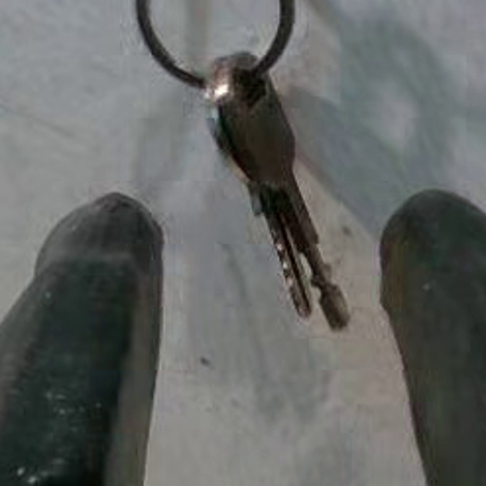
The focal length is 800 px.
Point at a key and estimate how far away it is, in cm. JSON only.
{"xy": [250, 128], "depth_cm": 13.4}
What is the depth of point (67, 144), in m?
0.171
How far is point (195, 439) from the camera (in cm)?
19.1
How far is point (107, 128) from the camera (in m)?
0.162
